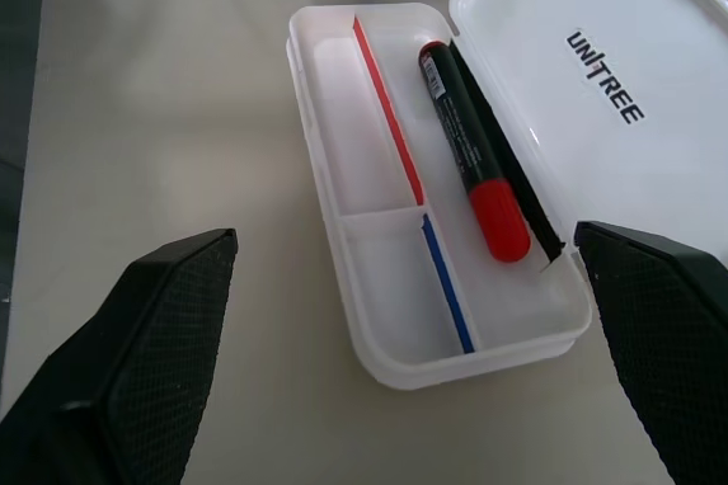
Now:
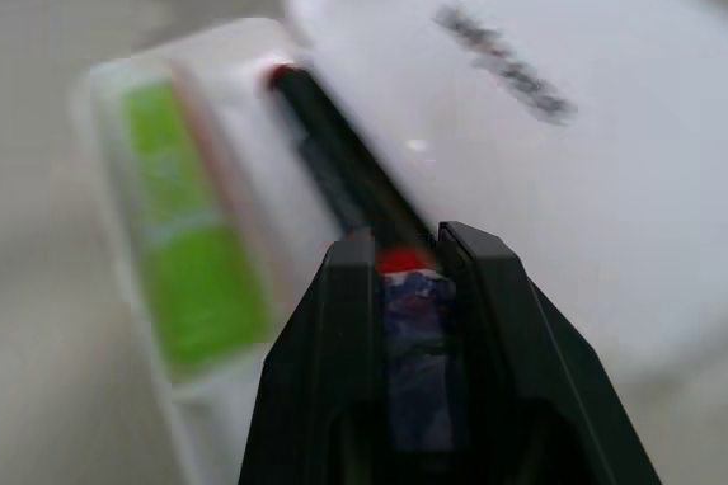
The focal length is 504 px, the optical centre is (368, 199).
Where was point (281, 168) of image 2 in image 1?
[425, 110]
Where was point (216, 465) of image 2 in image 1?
[356, 271]
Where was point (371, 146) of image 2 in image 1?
[497, 110]
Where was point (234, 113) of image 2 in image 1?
[397, 66]
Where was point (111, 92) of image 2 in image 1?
[311, 28]
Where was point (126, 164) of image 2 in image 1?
[316, 79]
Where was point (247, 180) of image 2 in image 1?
[399, 112]
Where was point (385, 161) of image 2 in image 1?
[505, 123]
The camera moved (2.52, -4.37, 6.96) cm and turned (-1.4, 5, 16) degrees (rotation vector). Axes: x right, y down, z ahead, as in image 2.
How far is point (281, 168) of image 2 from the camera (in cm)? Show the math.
In image 1: (425, 110)
Lens distortion: small
With the camera's turn undone = (425, 110) rotated by (1.4, -5, -16) degrees = (353, 92)
Disparity in y = 92 - 168 = -76 px
Pixels from centre = 92 - 199 = -107 px
Depth = (focal length * move down - pixels from centre * move ahead) / disparity = (504 * (-4.37) - (-107) * 6.96) / (-76) = (-2202.48 - (-744.72)) / (-76) = -1457.76 / (-76) = 19.2 cm
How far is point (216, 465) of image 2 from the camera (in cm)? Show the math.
In image 1: (356, 271)
Lens distortion: small
With the camera's turn undone = (356, 271) rotated by (1.4, -5, -16) degrees = (331, 266)
Disparity in y = 266 - 465 = -199 px
Pixels from centre = 266 - 199 = 67 px
Depth = (focal length * move down - pixels from centre * move ahead) / disparity = (504 * (-4.37) - 67 * 6.96) / (-199) = (-2202.48 - 466.32) / (-199) = -2668.8 / (-199) = 13.4 cm
